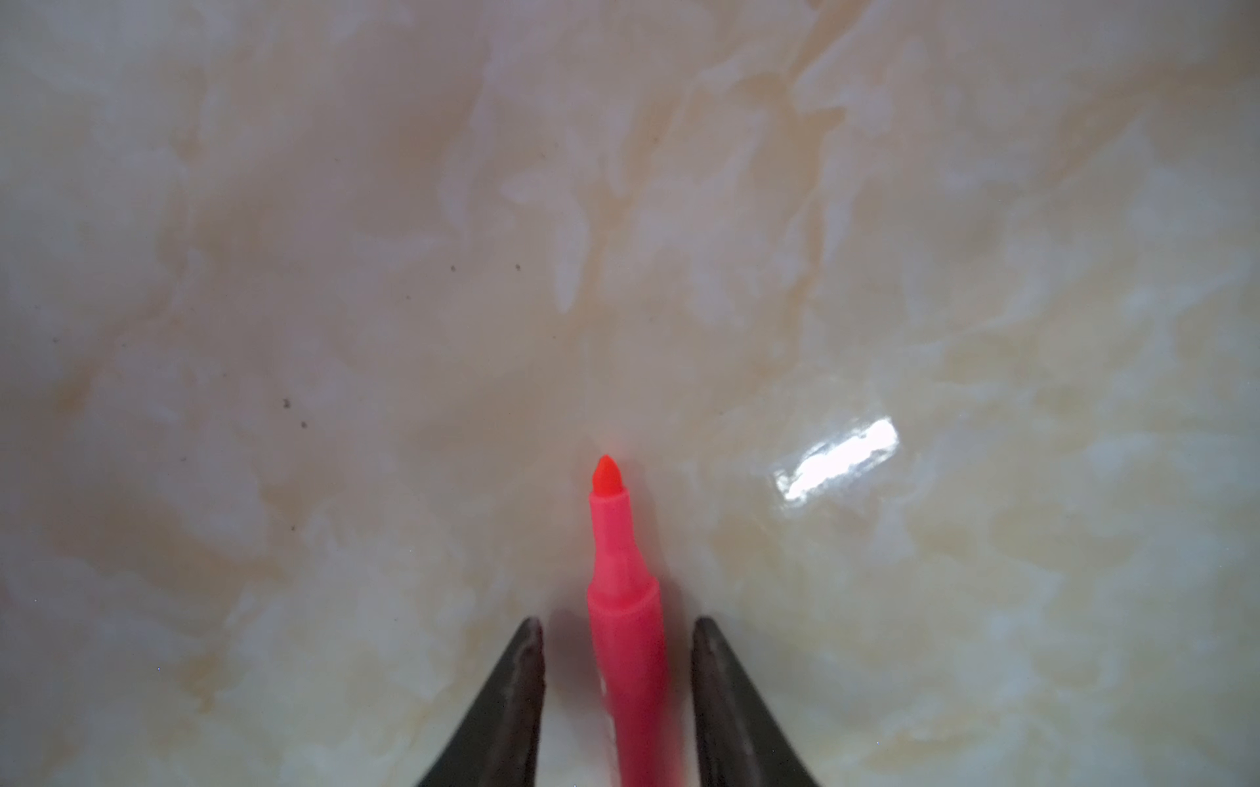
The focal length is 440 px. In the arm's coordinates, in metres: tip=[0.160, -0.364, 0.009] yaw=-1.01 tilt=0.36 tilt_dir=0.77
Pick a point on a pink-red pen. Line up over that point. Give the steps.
Pink-red pen: at (613, 546)
Where the gripper would land: (616, 640)
Error right in the image ≈ -0.001 m
Error up in the image ≈ 0.022 m
Image right, in the arm's axes = (cos(yaw), sin(yaw)) = (cos(-1.01), sin(-1.01)) = (0.532, -0.847)
Image up, in the arm's axes = (-sin(yaw), cos(yaw)) = (0.847, 0.532)
Move = error right * image right + error up * image up = -0.001 * (0.532, -0.847) + 0.022 * (0.847, 0.532) = (0.018, 0.013) m
New position = tip + move = (0.160, -0.364) + (0.018, 0.013) = (0.178, -0.351) m
Length of the move = sqrt(0.018^2 + 0.013^2) = 0.022 m
Lined up before moving (within 0.02 m)? 0.022 >= 0.02, so no
